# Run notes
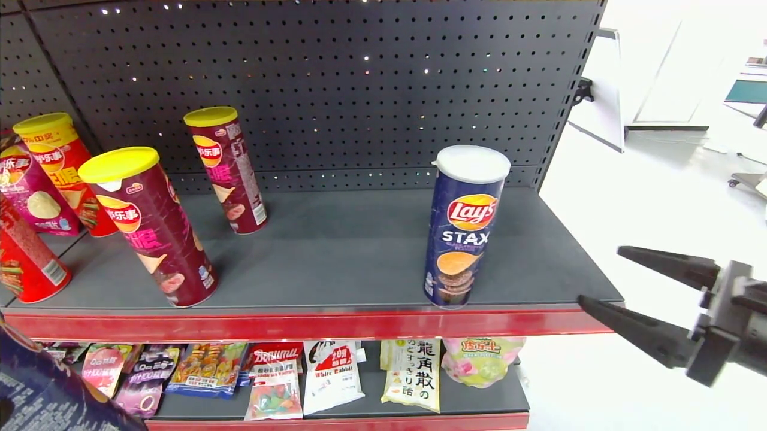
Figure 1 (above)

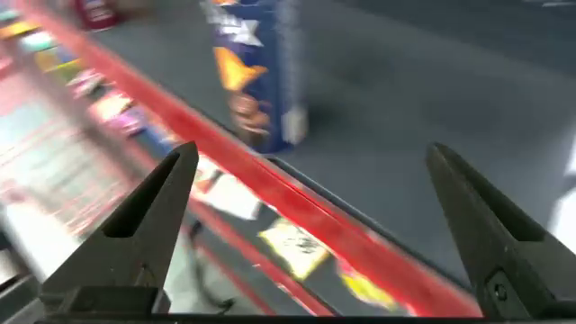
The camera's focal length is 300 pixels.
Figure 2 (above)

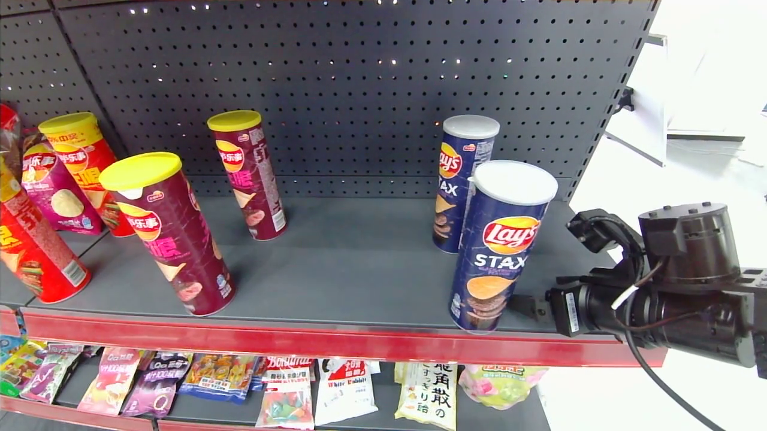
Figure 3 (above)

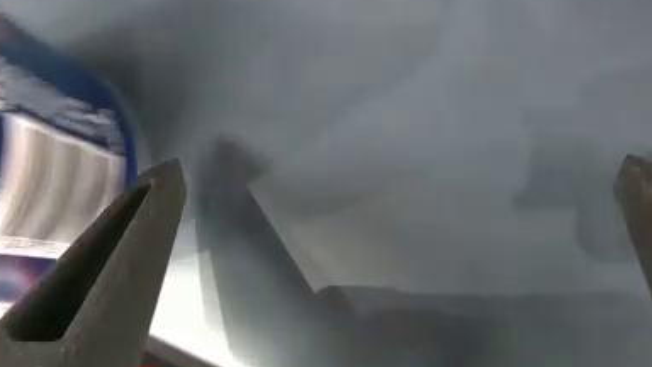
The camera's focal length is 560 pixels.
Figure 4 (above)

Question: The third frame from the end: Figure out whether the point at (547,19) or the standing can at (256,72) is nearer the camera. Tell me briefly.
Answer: the standing can at (256,72)

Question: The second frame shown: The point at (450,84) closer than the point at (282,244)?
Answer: yes

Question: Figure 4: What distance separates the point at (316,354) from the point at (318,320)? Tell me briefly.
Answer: Looks like 0.8 cm.

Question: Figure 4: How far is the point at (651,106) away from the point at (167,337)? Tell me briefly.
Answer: Just about 13.0 cm.

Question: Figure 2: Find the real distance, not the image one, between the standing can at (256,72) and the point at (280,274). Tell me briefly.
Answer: Around 52.8 cm.

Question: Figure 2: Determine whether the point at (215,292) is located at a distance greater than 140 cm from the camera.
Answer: no

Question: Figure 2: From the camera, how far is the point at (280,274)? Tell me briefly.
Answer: About 63.7 cm from the camera.

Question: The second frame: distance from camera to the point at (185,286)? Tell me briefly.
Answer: It's roughly 106.2 cm from the lens.

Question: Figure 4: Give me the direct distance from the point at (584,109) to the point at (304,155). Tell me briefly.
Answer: 7.0 cm or so.

